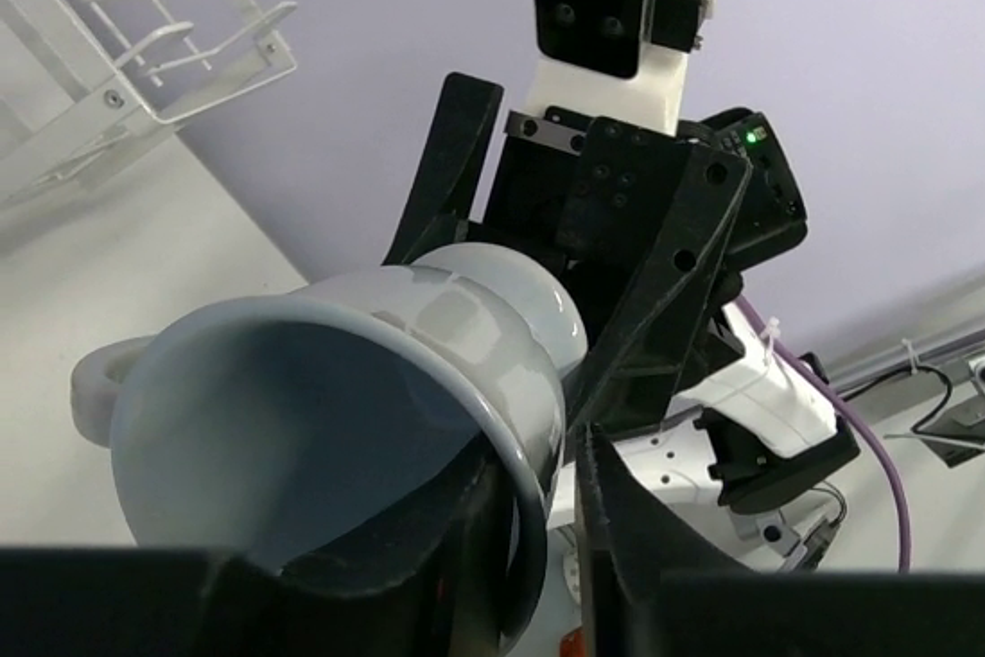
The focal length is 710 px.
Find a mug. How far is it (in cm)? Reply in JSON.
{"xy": [273, 419], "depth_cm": 16.4}
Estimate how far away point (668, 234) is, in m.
0.232
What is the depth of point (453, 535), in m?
0.084
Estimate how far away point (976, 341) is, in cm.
82.0
